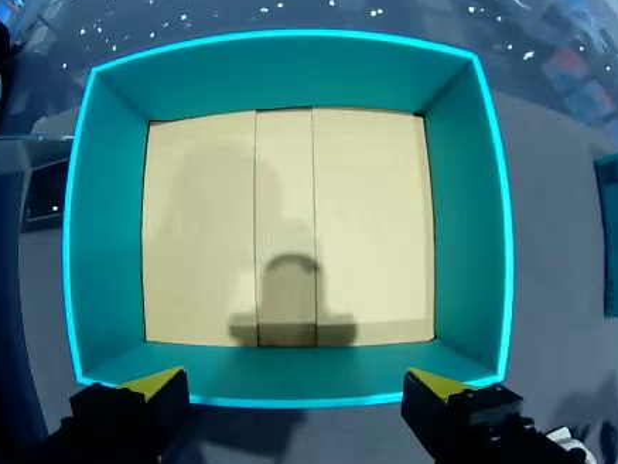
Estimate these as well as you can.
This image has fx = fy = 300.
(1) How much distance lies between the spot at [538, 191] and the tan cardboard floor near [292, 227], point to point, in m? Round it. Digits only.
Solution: 0.37
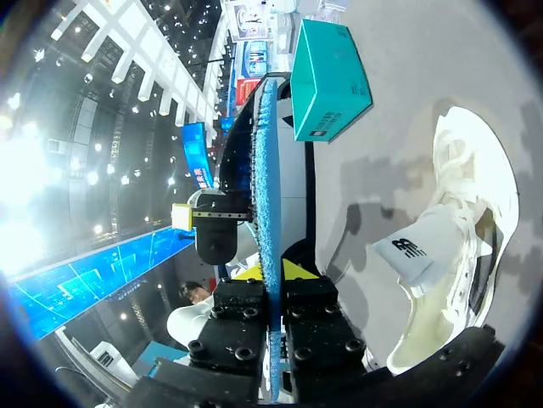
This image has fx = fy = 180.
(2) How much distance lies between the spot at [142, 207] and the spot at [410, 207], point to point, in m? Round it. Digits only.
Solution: 5.93
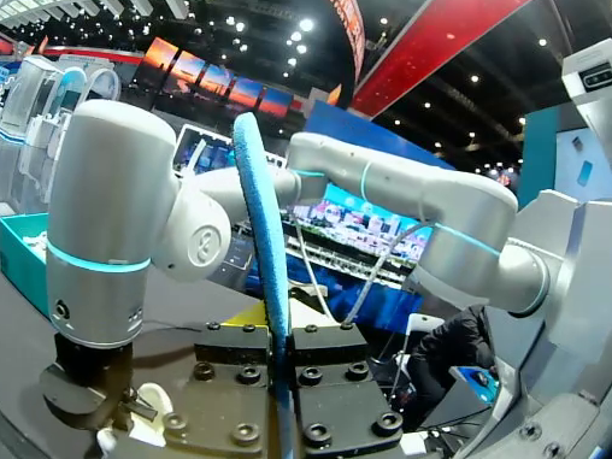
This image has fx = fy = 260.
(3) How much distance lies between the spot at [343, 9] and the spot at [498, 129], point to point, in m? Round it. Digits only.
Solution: 4.34
